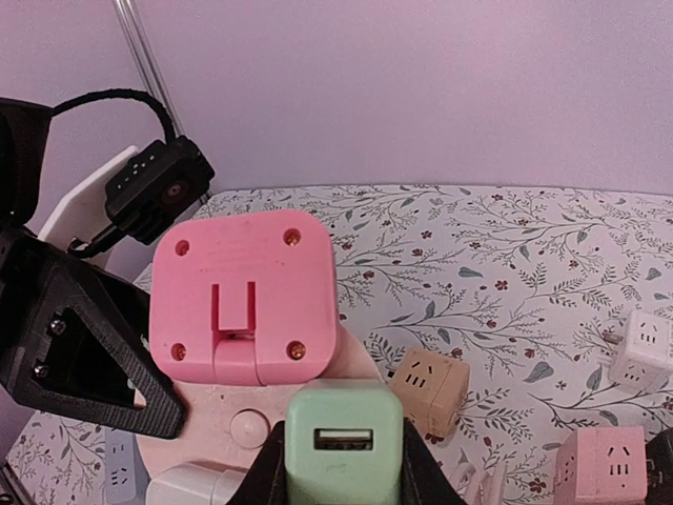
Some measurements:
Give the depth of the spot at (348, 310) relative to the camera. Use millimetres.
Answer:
430 millimetres
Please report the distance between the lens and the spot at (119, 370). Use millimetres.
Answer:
137 millimetres
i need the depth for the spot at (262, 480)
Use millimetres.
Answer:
64 millimetres
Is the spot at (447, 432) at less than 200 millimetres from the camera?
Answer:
no
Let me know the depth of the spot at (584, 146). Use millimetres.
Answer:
458 millimetres
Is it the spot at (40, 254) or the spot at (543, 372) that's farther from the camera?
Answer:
the spot at (543, 372)
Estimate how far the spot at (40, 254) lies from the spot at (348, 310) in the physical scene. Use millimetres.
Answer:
351 millimetres
